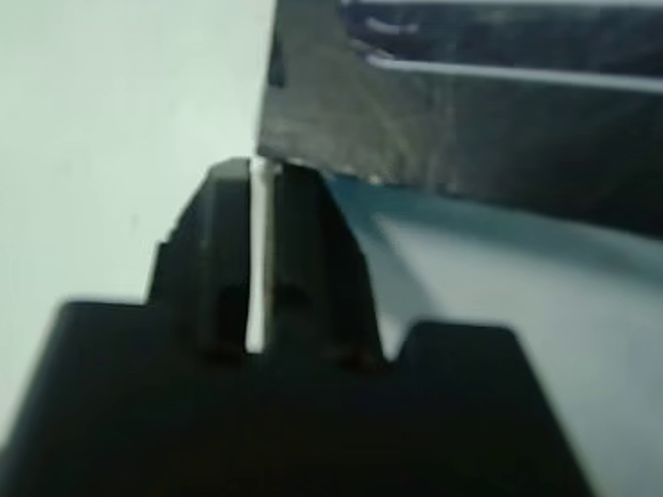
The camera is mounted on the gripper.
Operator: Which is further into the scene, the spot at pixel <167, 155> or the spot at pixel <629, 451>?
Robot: spot at pixel <167, 155>
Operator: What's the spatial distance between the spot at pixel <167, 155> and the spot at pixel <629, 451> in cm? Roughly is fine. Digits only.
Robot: 11
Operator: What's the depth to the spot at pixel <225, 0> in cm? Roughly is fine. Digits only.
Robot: 11
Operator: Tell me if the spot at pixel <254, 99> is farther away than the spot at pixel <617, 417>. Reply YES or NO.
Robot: YES
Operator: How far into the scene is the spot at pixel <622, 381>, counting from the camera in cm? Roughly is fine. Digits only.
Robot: 9
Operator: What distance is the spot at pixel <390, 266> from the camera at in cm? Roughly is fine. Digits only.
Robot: 10
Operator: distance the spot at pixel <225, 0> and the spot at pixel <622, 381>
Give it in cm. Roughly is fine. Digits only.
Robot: 10
